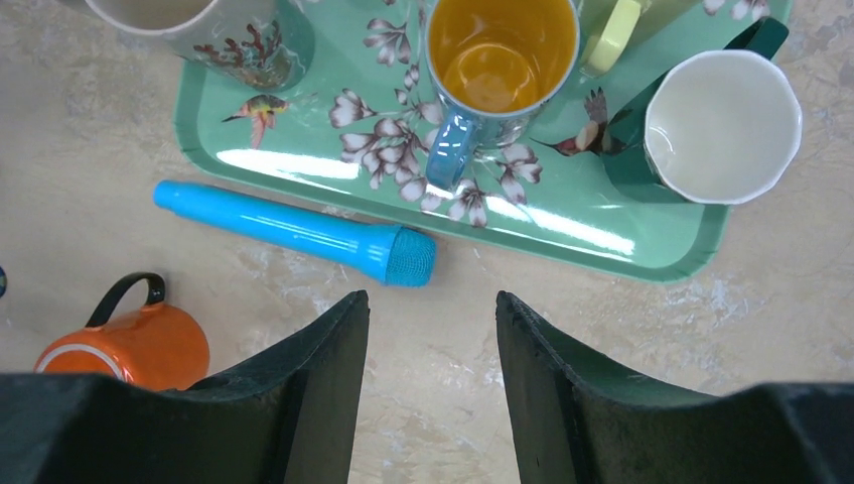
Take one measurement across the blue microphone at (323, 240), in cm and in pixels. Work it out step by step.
Actual size ≈ 23.0 cm
Endpoints: (160, 207), (434, 263)
Size in the image = √((434 − 160)² + (263 − 207)²) = 280 px
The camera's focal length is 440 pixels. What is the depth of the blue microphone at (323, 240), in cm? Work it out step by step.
Distance from the camera = focal length × actual size ÷ size in the image = 440 × 23.0 ÷ 280 = 36.1 cm
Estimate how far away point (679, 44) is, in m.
0.338
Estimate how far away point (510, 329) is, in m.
0.125
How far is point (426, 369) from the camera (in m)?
0.375
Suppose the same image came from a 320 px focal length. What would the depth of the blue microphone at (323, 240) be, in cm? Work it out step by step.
Distance from the camera = focal length × actual size ÷ size in the image = 320 × 23.0 ÷ 280 = 26.3 cm
